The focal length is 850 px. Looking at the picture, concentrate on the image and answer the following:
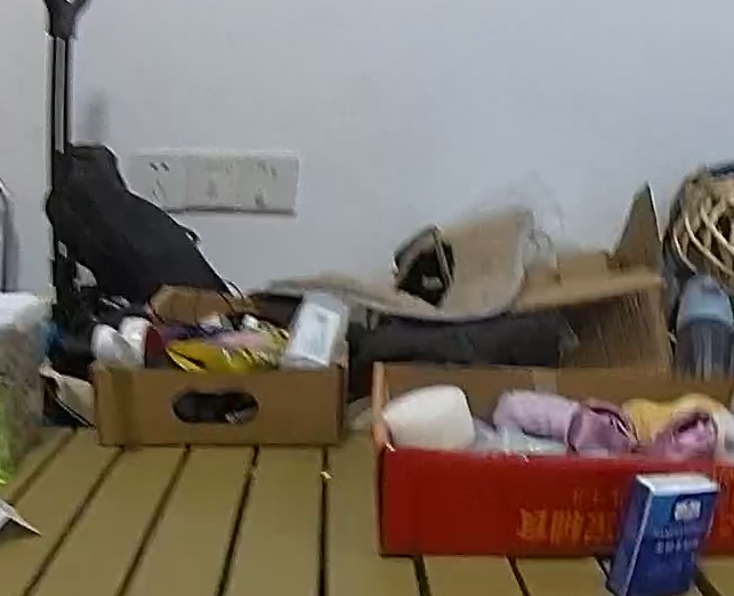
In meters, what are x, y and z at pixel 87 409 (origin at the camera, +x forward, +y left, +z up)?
(0.798, 0.275, -0.098)

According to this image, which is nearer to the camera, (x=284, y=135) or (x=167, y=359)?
(x=167, y=359)

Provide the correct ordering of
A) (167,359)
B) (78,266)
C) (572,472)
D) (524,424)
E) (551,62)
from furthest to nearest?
1. (551,62)
2. (78,266)
3. (167,359)
4. (524,424)
5. (572,472)

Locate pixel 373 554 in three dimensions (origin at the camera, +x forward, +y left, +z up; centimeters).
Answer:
(50.5, -0.2, -15.5)

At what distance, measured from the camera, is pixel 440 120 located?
124.9 centimetres

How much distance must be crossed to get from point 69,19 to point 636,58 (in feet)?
2.683

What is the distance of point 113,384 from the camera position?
0.683 m

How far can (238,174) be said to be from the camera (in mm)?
1258

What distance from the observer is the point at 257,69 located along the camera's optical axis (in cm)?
123.6

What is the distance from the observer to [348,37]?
122.9 cm

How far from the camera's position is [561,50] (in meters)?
1.235

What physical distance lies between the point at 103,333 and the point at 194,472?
127 mm

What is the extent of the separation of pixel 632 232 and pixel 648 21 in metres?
0.410

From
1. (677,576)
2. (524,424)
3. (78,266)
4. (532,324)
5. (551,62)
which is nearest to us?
(677,576)

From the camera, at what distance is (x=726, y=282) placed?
1.135 m

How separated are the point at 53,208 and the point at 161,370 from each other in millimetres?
421

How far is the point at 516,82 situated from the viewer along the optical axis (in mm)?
1242

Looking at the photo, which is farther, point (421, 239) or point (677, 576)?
point (421, 239)

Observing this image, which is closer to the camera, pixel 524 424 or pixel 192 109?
pixel 524 424

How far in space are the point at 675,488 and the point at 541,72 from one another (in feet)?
3.027

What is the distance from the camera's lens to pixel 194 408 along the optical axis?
69.2 cm

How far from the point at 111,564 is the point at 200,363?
0.860ft

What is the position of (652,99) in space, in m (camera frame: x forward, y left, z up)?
(1.245, -0.426, 0.317)
